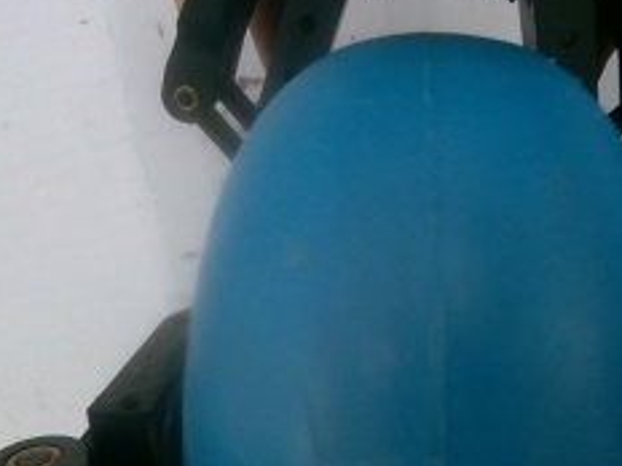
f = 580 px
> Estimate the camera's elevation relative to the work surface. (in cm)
29.8
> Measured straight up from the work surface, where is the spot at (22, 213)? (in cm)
0.0
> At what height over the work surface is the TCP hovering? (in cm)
19.3
